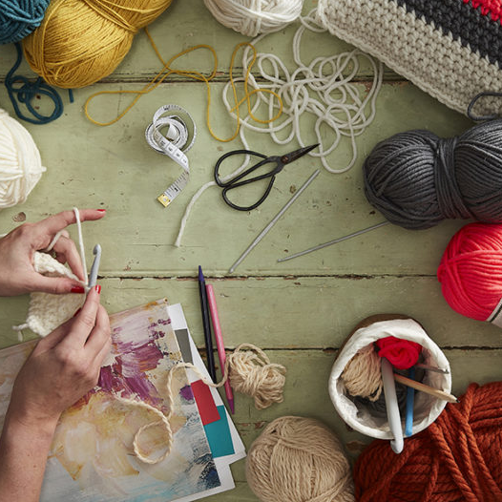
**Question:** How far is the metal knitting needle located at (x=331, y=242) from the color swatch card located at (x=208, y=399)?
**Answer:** 195 mm

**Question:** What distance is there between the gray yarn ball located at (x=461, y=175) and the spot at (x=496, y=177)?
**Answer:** 32 mm

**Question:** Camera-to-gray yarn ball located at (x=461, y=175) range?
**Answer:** 636 mm

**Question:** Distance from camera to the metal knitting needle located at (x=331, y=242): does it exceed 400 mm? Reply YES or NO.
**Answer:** YES

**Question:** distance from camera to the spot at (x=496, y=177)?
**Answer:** 619 mm

